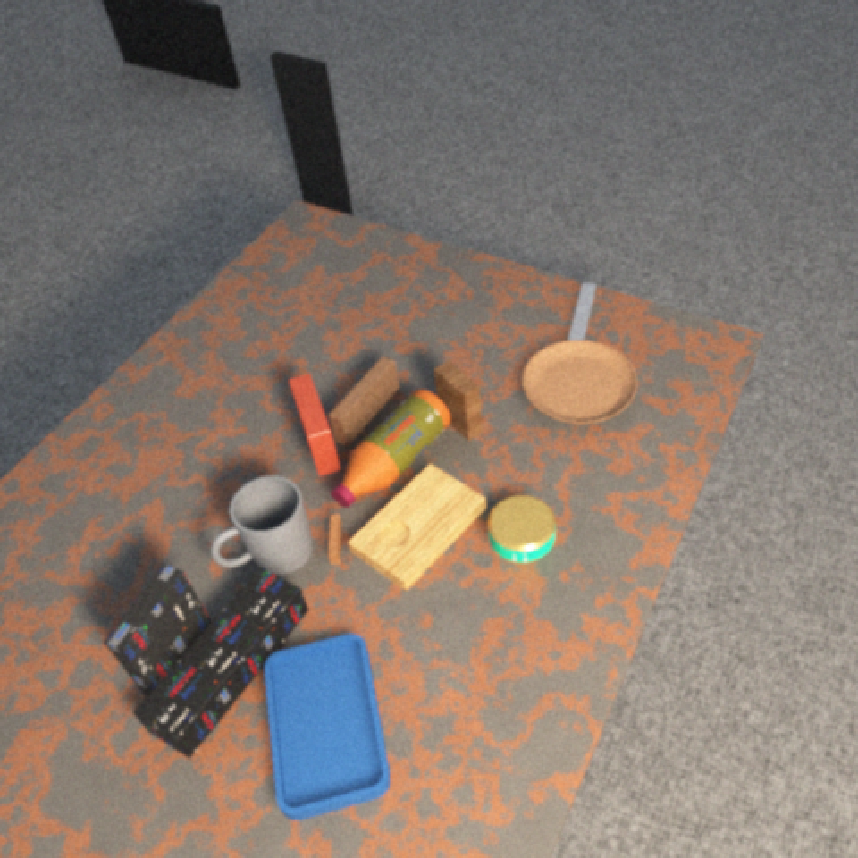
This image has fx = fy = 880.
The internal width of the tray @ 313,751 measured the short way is 103 mm.
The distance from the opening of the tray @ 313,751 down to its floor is 14 mm.
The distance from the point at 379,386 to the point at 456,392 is 136 mm.
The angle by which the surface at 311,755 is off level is 0°.
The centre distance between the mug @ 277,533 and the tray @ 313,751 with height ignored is 246 mm.
